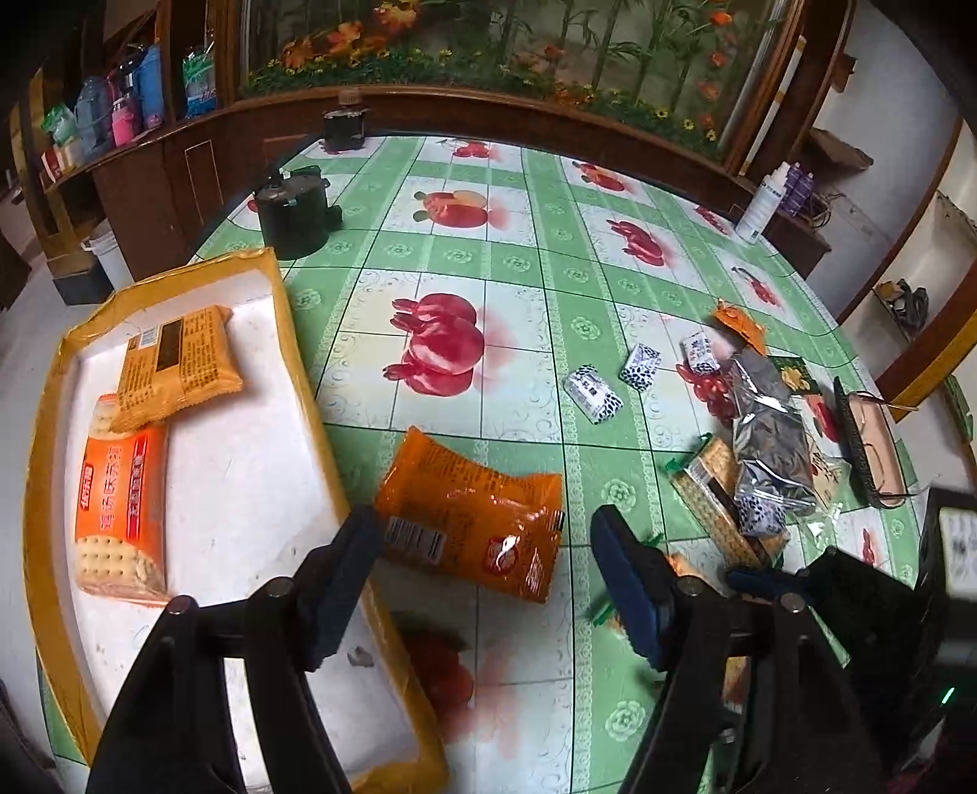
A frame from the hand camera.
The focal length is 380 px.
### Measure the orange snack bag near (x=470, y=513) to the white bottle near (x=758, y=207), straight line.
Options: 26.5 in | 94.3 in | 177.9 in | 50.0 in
26.5 in

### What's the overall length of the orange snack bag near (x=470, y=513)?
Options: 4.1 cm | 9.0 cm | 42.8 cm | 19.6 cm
9.0 cm

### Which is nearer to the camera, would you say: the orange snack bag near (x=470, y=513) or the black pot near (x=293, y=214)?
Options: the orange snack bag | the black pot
the orange snack bag

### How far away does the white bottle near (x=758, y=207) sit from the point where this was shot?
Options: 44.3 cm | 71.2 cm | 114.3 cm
44.3 cm

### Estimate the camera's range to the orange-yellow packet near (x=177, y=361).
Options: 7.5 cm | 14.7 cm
14.7 cm

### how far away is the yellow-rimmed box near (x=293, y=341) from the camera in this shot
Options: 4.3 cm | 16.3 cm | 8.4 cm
16.3 cm

